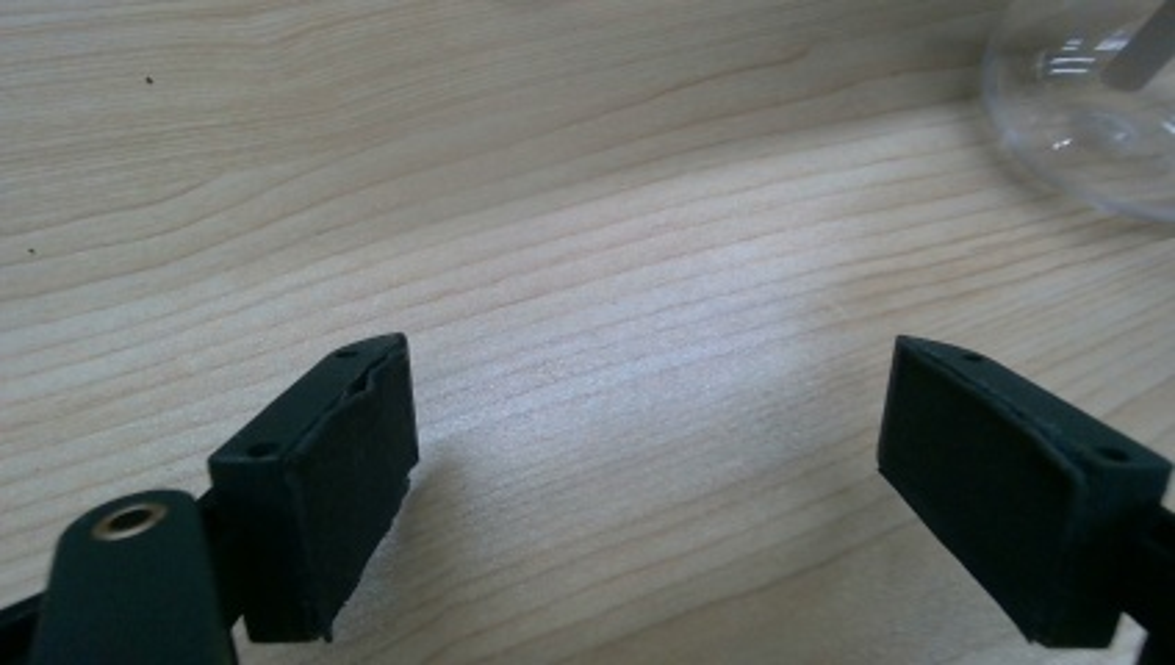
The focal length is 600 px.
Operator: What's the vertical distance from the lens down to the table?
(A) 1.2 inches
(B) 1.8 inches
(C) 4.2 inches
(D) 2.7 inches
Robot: C
